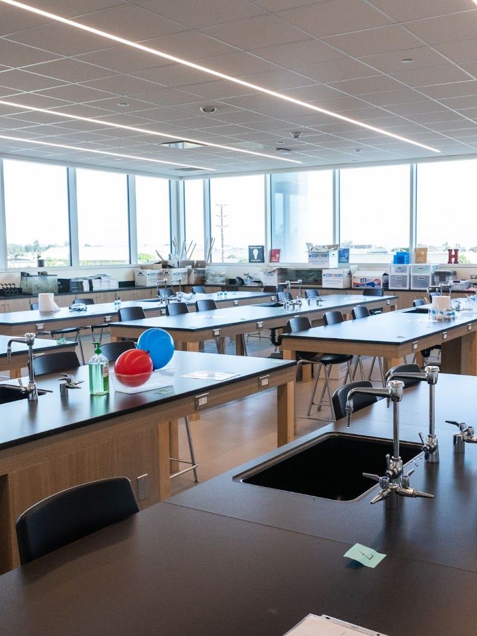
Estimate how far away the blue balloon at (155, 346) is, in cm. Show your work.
Edge pixels: (145, 330), (169, 362)
Physical size ≈ 21.3 cm
Size in the image = √((169 - 145)² + (362 - 330)²) = 40 px
Focal length ≈ 660 px
Depth = focal length · physical size / size in the image = 660 · 21.3 / 40 = 351.4 cm
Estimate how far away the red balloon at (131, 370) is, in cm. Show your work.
Edge pixels: (113, 367), (153, 367)
Physical size ≈ 19.7 cm
Size in the image = 153 - 113 = 40 px
Depth = focal length · physical size / size in the image = 660 · 19.7 / 40 = 325.1 cm
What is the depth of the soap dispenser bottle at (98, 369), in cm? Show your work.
Edge pixels: (97, 342), (99, 395)
Physical size ≈ 23.6 cm
Size in the image = √((99 - 97)² + (395 - 342)²) = 53 px
Depth = focal length · physical size / size in the image = 660 · 23.6 / 53 = 293.9 cm
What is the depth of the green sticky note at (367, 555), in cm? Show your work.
Edge pixels: (349, 549), (380, 562)
Physical size ≈ 7.1 cm
Size in the image = √((380 - 349)² + (562 - 549)²) = 34 px
Depth = focal length · physical size / size in the image = 660 · 7.1 / 34 = 137.8 cm
